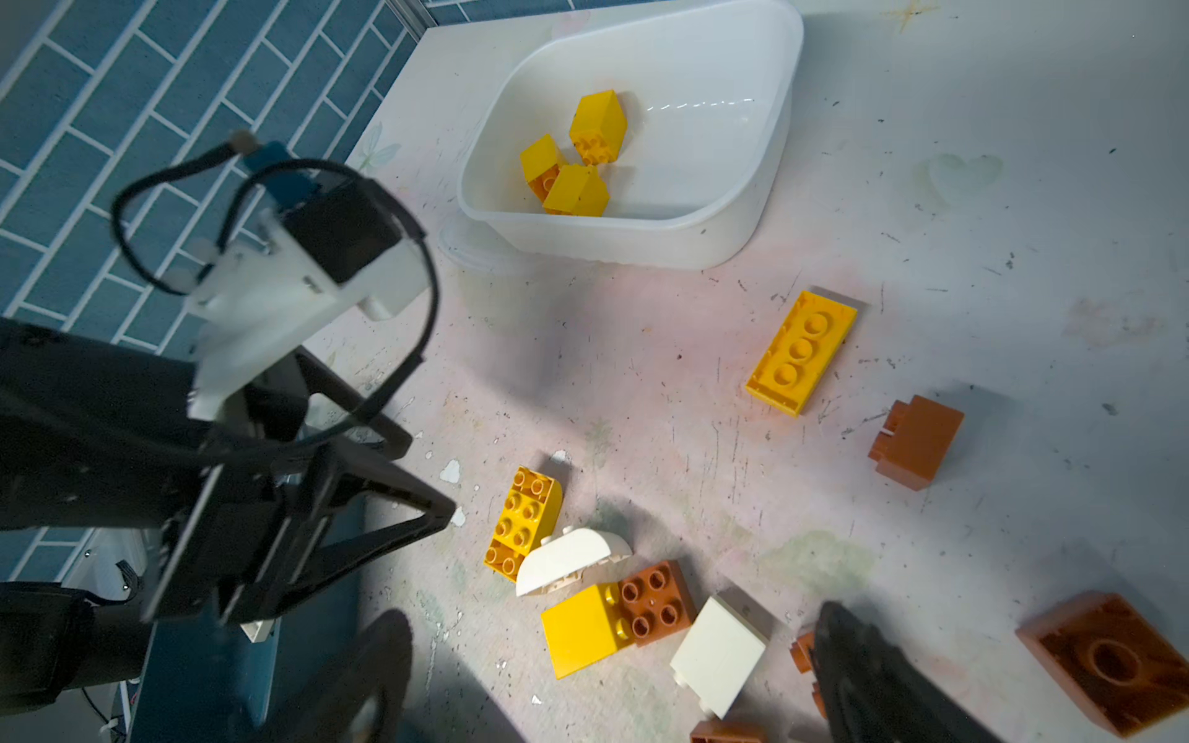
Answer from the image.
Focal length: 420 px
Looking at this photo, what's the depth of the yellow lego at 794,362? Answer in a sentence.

From where the picture was taken, the yellow lego at 794,362 is about 0.237 m away.

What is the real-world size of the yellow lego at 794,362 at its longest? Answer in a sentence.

Judging from the image, the yellow lego at 794,362 is about 0.066 m long.

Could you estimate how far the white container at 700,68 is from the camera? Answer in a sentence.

Seen from the camera, the white container at 700,68 lies at a depth of 0.314 m.

